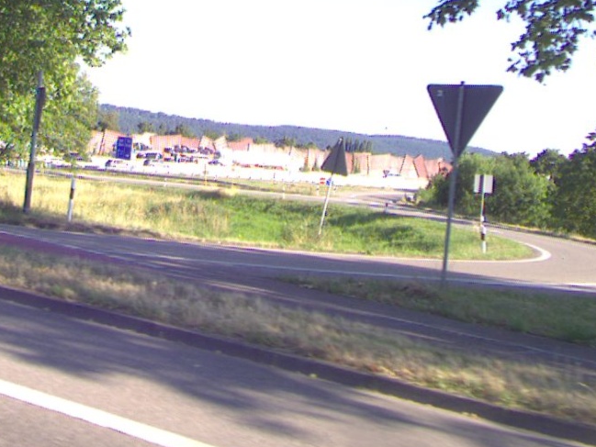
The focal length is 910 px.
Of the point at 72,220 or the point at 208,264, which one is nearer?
the point at 208,264

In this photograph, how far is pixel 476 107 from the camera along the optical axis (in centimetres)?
1343

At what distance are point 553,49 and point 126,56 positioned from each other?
13.5m

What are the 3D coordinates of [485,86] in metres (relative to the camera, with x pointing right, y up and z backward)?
(2.59, 1.88, -13.33)

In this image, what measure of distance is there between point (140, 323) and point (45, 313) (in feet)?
3.35

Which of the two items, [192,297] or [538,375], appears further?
[192,297]

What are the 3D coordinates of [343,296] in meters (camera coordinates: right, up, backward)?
(0.60, -1.00, -13.23)

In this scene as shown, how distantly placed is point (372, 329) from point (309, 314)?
91cm

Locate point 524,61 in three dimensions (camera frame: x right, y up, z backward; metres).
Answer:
(3.35, 2.38, -14.23)

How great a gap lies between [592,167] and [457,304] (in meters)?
62.2

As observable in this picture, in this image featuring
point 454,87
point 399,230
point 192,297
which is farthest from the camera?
point 399,230

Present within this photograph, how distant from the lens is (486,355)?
9252 mm

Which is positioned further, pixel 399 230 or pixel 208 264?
pixel 399 230

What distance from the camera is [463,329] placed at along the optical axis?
11098mm

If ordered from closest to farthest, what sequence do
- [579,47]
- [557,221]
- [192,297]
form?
[192,297], [579,47], [557,221]

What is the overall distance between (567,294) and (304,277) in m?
6.54

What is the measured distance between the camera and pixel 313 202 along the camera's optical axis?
7849cm

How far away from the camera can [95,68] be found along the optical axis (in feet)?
73.8

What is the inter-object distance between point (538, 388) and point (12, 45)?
1917 cm

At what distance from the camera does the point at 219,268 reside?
49.5ft

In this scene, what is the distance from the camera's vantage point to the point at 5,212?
20.5m

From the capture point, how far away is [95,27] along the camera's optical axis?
23.0 meters

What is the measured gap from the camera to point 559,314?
14.4 meters
